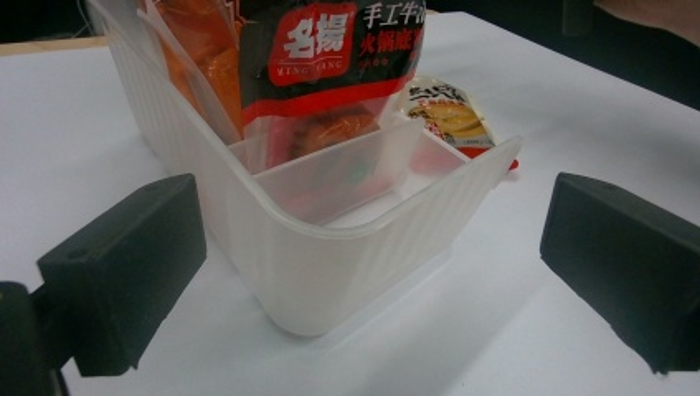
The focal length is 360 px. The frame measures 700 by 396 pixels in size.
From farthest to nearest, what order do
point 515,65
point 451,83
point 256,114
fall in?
point 515,65
point 451,83
point 256,114

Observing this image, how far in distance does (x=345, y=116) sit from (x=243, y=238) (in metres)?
0.08

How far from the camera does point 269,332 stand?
172 millimetres

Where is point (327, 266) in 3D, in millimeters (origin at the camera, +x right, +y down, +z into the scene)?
(-7, 23, 120)

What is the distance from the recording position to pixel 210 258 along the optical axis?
19.6 centimetres

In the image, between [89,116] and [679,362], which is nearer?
[679,362]

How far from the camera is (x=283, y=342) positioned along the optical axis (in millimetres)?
169

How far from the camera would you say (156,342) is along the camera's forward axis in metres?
0.16

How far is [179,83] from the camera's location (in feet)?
0.54

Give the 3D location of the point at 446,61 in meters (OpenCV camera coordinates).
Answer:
(0.128, -0.181, 0.473)

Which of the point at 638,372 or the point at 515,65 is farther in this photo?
the point at 515,65

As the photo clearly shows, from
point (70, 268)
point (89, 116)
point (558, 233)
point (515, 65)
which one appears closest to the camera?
point (70, 268)

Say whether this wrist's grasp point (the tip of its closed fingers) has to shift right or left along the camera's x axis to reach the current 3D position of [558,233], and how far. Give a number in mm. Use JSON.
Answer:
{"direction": "right", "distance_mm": 48}

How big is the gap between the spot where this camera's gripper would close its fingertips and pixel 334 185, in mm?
98

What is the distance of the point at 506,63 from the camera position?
0.50 m

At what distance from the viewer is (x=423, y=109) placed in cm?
33.1

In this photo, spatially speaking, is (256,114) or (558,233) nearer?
(558,233)

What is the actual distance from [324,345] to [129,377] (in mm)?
83

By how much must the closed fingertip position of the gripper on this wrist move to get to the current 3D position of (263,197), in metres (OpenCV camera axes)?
(-0.031, 0.004, 0.001)

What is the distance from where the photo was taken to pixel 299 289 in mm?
133

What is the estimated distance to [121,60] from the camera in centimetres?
21.1

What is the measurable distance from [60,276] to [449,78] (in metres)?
0.44

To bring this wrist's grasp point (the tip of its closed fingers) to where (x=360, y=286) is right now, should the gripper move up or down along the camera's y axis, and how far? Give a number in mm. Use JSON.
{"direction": "down", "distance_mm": 41}

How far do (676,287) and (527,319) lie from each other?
15.3cm

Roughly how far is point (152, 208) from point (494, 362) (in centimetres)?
17.5

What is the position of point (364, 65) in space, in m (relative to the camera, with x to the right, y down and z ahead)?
(0.007, -0.063, 0.168)

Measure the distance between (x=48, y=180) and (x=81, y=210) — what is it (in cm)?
3.7
